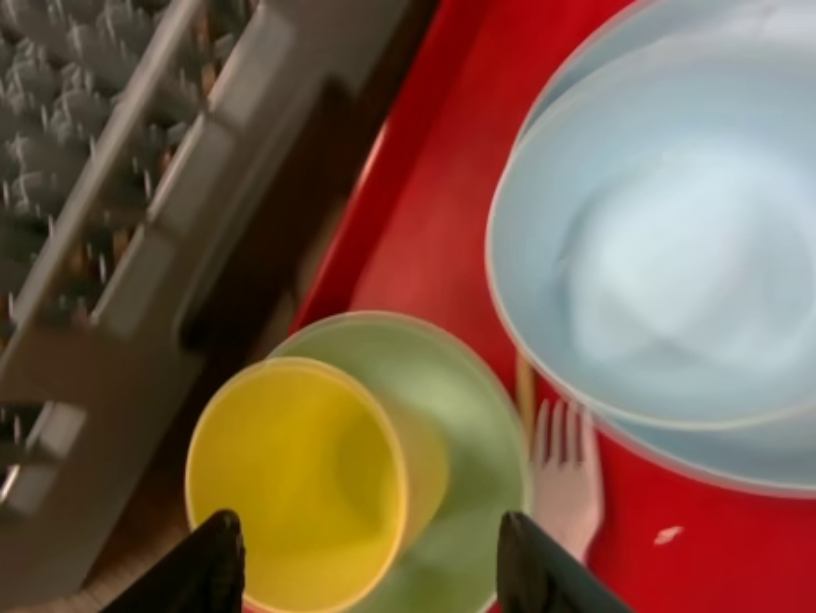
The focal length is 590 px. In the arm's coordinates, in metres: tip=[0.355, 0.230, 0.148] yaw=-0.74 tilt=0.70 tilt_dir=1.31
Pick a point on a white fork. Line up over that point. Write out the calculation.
White fork: pixel (564, 453)
Going straight down, the gripper lands at: (496, 477)
Offset right in the picture ≈ 0.024 m
Offset up in the picture ≈ 0.010 m
Picture right, in the arm's axes = (cos(yaw), sin(yaw)) = (cos(-0.74), sin(-0.74)) = (0.738, -0.674)
Picture up, in the arm's axes = (-sin(yaw), cos(yaw)) = (0.674, 0.738)
Move = offset right × picture right + offset up × picture up = 0.024 × (0.738, -0.674) + 0.010 × (0.674, 0.738) = (0.024, -0.009) m
New position = tip + move = (0.355, 0.230) + (0.024, -0.009) = (0.379, 0.221) m
Length of the move = √(0.024² + (-0.009)²) = 0.026 m
Lined up to begin with (within 0.02 m)? 0.026 ≥ 0.02, so no
